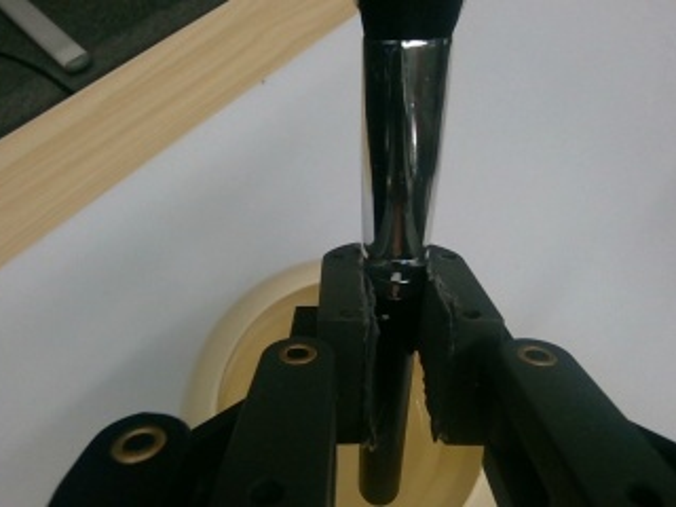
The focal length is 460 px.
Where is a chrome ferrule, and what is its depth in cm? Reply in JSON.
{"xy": [406, 64], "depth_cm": 7.7}
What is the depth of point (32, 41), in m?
1.146
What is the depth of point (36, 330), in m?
0.230
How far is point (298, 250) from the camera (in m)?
0.259
